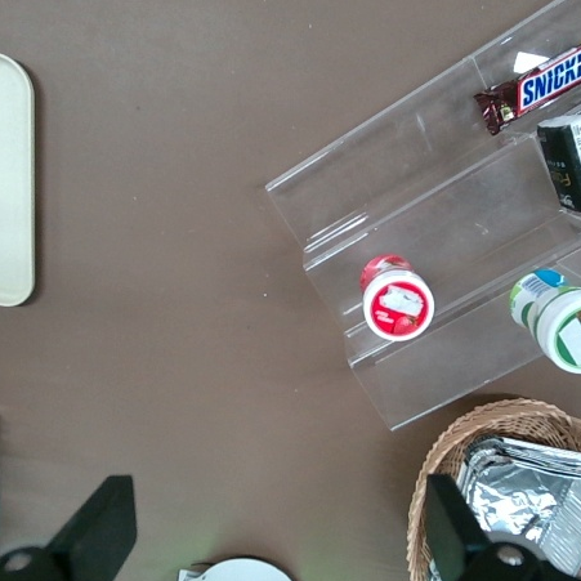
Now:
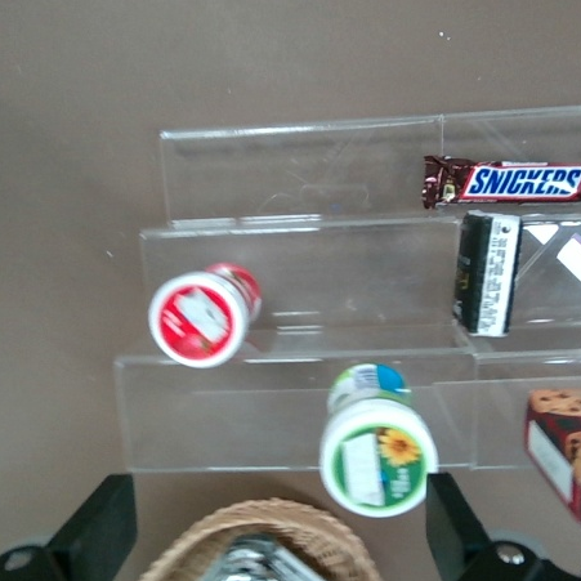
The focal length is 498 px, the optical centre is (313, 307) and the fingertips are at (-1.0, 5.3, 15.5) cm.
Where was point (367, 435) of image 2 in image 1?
[572, 320]
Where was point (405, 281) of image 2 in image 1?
[512, 200]
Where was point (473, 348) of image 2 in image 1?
out of view
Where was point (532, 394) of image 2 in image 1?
out of view
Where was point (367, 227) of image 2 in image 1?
[465, 176]
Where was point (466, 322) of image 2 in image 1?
out of view
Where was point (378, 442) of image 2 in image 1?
out of view
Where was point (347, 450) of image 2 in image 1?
[563, 336]
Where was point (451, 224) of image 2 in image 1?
[528, 140]
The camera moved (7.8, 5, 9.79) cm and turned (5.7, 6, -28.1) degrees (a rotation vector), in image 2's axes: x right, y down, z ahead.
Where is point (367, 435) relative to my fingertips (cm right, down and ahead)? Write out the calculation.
Match in image 1: (572, 320)
Lens distortion: small
With the camera's turn undone = (572, 320) rotated by (-5.7, -6, 28.1) degrees = (468, 472)
Shift in x = 468 - 367 = 101 px
Pixels from centre = 468 - 313 = 155 px
Depth = (focal length * move right - pixels from centre * move ahead) / shift = (498 * 7.8 - 155 * 9.79) / 101 = (3884.4 - 1517.45) / 101 = 2366.95 / 101 = 23.4 cm
Right of the camera = (x - centre x) * depth / focal length = (367 - 313) * 23.4 / 498 = 2.5 cm
Down from the camera = (y - centre y) * depth / focal length = (435 - 307) * 23.4 / 498 = 6.0 cm
From the fingertips = (right, down, depth) - fingertips = (2.5, 6.0, 23.4) - (-1.0, 5.3, 15.5) = (3.5, 0.7, 7.9) cm
Would closing now pinch that exact spot? no
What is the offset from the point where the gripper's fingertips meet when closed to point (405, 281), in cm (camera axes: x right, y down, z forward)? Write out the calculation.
Match in image 1: (512, 200)
Lens distortion: small
With the camera's turn undone = (512, 200) rotated by (-5.7, -6, 28.1) degrees = (468, 341)
Shift in x = 468 - 405 = 63 px
Pixels from centre = 468 - 313 = 155 px
Depth = (focal length * move right - pixels from centre * move ahead) / shift = (498 * 7.8 - 155 * 9.79) / 63 = (3884.4 - 1517.45) / 63 = 2366.95 / 63 = 37.6 cm
Right of the camera = (x - centre x) * depth / focal length = (405 - 313) * 37.6 / 498 = 6.9 cm
Down from the camera = (y - centre y) * depth / focal length = (281 - 307) * 37.6 / 498 = -2.0 cm
From the fingertips = (right, down, depth) - fingertips = (6.9, -2.0, 37.6) - (-1.0, 5.3, 15.5) = (7.9, -7.3, 22.1) cm
Would closing now pinch that exact spot? no
